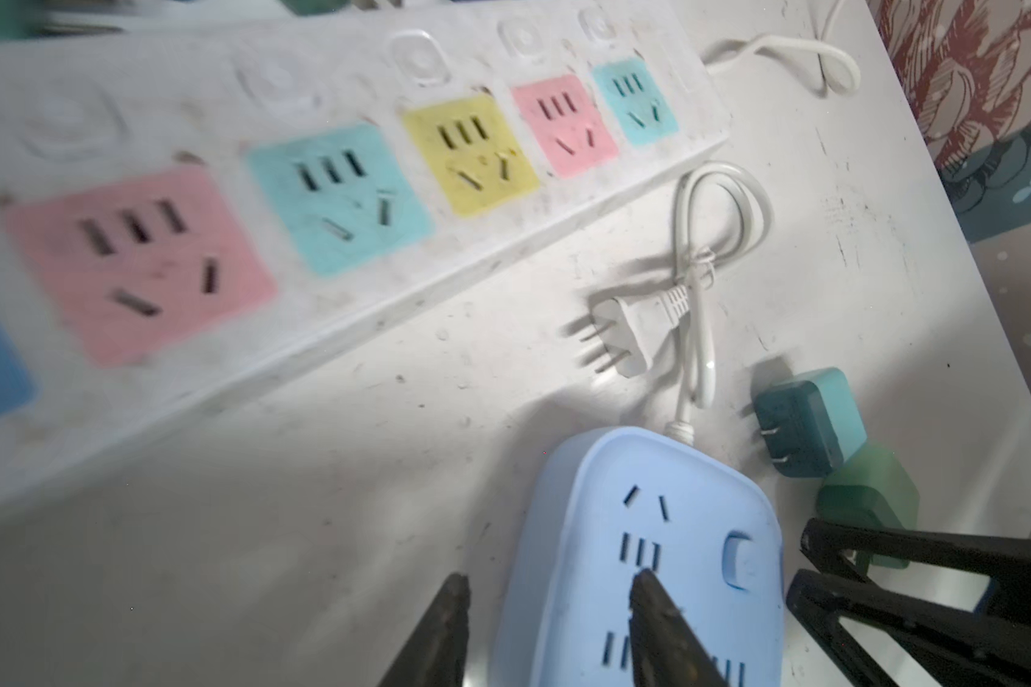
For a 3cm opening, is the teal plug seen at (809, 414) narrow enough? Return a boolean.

false

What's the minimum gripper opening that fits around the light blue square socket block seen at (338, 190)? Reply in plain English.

The width of the light blue square socket block seen at (338, 190) is 3.4cm.

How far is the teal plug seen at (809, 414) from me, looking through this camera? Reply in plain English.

The teal plug seen at (809, 414) appears at a camera distance of 19.3cm.

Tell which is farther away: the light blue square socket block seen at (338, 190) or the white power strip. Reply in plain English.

Seen from the camera, of the light blue square socket block seen at (338, 190) and the white power strip the further one is the light blue square socket block.

